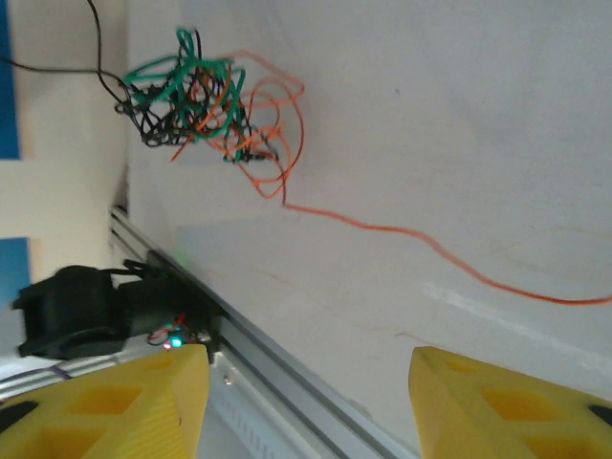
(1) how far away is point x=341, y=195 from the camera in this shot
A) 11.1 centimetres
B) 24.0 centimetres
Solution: B)
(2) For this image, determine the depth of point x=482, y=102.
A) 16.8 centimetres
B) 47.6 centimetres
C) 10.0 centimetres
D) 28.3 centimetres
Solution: A)
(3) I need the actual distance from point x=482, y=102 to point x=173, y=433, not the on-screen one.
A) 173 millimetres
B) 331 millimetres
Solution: A)
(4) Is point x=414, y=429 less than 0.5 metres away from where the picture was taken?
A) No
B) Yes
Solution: B)
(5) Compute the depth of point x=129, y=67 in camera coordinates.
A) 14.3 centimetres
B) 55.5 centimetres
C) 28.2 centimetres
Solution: B)
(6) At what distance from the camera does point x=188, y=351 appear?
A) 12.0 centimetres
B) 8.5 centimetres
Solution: B)
